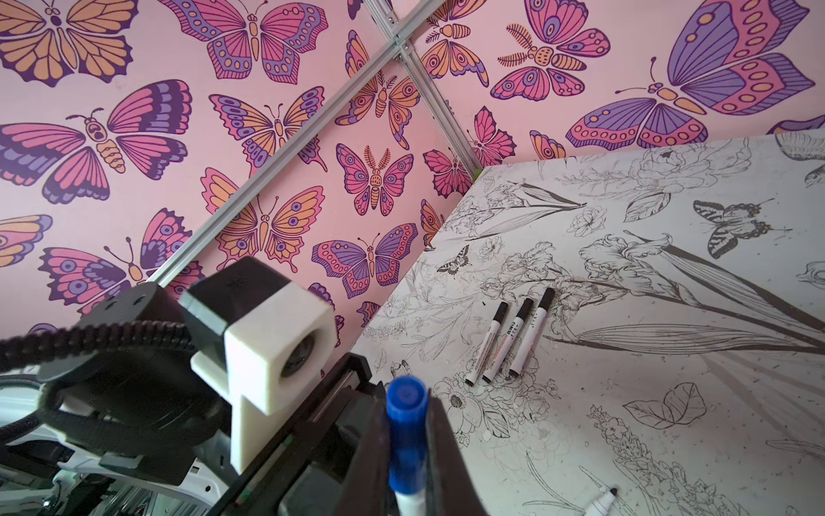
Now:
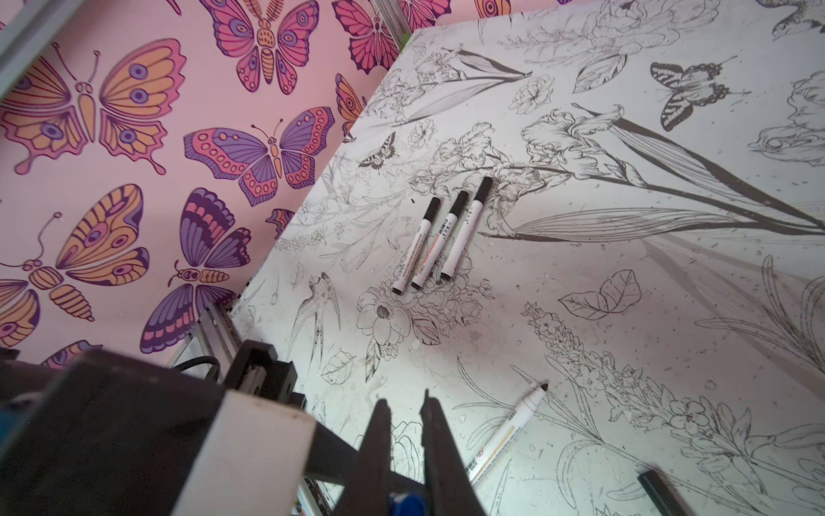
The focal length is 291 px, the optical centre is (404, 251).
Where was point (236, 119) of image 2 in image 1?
[348, 233]
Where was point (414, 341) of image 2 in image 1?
[485, 432]
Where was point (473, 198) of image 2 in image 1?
[538, 305]
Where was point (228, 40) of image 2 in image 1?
[352, 184]
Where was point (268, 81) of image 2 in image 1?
[373, 208]
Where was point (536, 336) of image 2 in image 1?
[602, 440]
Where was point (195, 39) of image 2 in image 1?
[332, 185]
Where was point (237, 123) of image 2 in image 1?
[348, 236]
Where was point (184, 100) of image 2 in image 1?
[318, 222]
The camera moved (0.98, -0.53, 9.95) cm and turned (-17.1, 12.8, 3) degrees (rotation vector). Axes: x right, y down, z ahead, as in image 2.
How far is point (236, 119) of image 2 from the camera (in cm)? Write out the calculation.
Same point in image 1: (348, 233)
Lens distortion: small, but non-square pixels can throw off triangulation
Depth by eye ≈ 54.0 cm
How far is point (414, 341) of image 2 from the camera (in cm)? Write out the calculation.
Same point in image 1: (485, 432)
Lens distortion: small, but non-square pixels can throw off triangulation
Depth by eye ≈ 34.5 cm
